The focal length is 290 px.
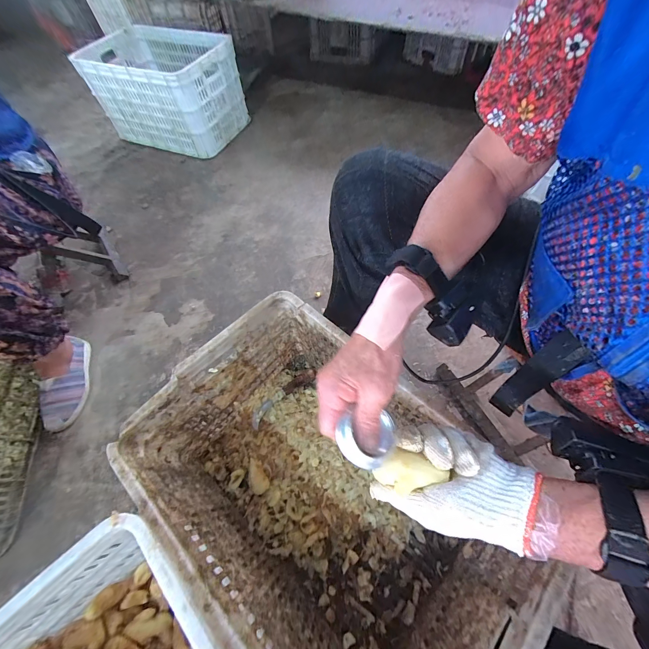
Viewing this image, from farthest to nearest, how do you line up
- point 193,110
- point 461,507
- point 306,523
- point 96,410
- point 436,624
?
point 193,110, point 96,410, point 306,523, point 436,624, point 461,507

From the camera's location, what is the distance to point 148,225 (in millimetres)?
1053

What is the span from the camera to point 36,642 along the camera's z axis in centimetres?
38.1

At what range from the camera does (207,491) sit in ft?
1.728

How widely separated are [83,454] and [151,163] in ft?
3.838

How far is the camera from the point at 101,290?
0.922 metres

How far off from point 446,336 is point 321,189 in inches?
38.81

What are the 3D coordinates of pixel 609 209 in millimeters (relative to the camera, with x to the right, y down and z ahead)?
(188, -76, 192)

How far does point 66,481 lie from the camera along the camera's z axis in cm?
63.9

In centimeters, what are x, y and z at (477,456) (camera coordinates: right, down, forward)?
(13.9, 12.0, 26.4)

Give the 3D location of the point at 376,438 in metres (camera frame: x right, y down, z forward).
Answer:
(0.046, 0.101, 0.258)

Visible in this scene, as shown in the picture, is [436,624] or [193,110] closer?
[436,624]

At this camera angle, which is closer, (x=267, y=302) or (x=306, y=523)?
(x=267, y=302)

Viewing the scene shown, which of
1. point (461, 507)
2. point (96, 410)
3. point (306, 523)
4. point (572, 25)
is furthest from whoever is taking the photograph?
point (96, 410)

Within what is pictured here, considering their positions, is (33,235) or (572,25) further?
(33,235)

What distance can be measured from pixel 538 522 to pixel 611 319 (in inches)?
6.46

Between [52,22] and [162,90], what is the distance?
4.831ft

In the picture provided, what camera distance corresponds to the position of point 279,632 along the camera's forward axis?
361 millimetres

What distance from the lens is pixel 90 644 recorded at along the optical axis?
1.294 ft

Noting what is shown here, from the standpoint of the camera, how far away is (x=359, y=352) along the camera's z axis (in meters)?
0.255

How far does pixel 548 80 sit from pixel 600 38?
0.041 m

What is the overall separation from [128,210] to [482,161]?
1.240m

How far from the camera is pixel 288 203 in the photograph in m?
1.076
